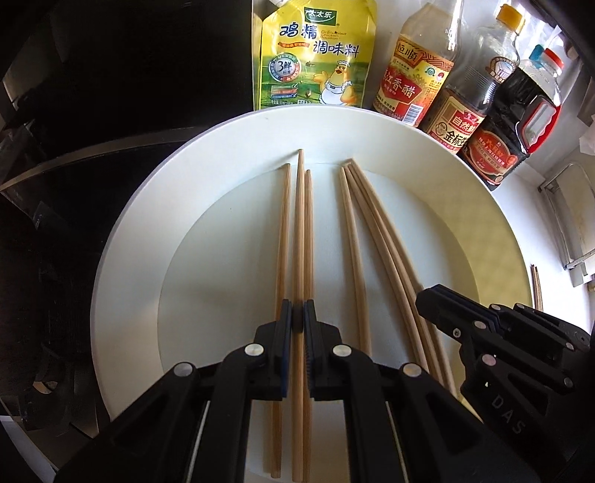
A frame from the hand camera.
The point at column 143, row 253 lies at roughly 115 mm from the camera.
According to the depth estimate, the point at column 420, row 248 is 170 mm from the camera.
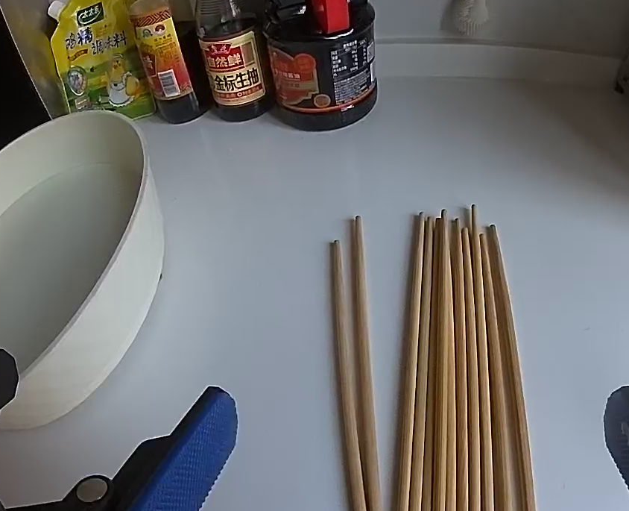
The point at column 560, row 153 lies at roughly 375 mm from the camera.
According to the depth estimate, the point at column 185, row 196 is 409 mm from the camera.
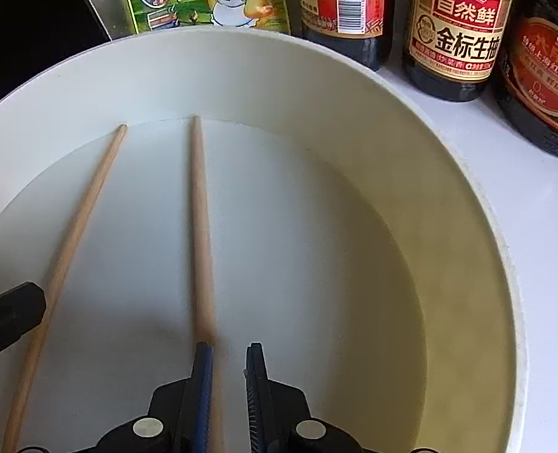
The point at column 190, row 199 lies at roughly 178 mm from the camera.
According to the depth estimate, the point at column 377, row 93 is 129 mm from the camera.
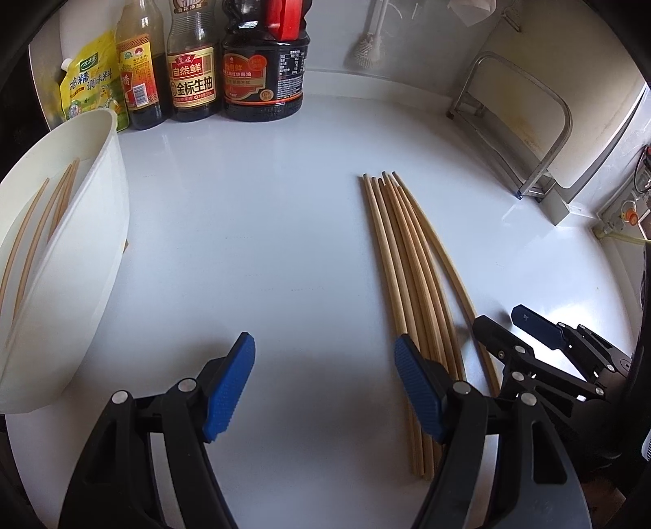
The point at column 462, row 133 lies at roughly 335 mm from the camera.
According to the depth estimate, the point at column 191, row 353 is 126 mm from the camera.
